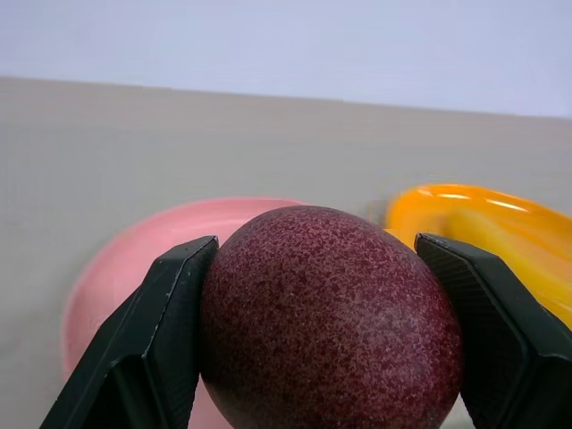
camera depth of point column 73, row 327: 16.4 centimetres
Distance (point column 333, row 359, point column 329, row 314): 0.8 centimetres
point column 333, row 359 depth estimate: 6.2 centimetres
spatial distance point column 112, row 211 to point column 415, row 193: 25.9 centimetres
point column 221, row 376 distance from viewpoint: 7.2 centimetres
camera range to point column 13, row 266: 21.2 centimetres
